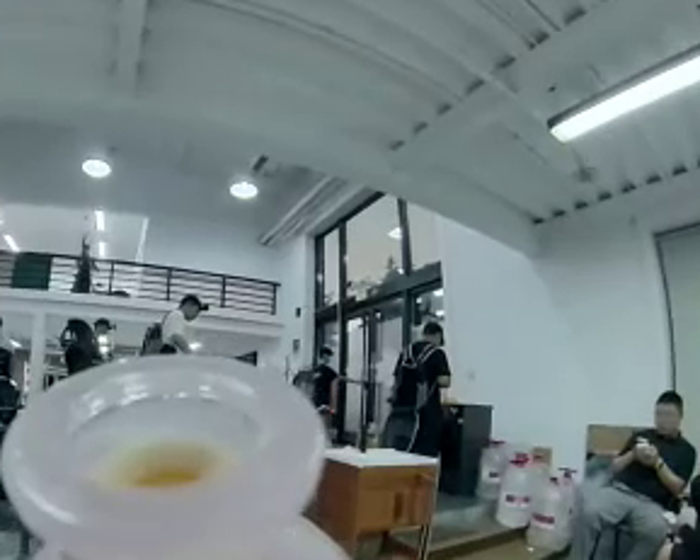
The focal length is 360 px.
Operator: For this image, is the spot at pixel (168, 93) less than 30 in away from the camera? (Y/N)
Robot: N
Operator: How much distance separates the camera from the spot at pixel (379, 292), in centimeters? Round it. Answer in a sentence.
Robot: From the lens, the spot at pixel (379, 292) is about 597 cm away.
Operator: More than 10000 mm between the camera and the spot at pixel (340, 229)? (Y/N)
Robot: N
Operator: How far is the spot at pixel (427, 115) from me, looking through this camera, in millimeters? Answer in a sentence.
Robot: The distance between the lens and the spot at pixel (427, 115) is 2503 mm.
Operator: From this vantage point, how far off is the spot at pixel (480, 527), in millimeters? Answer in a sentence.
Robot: The spot at pixel (480, 527) appears at a camera distance of 2371 mm.
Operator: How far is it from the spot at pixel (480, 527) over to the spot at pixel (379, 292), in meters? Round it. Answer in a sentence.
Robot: The vector from the spot at pixel (480, 527) to the spot at pixel (379, 292) has a length of 3.94 m.
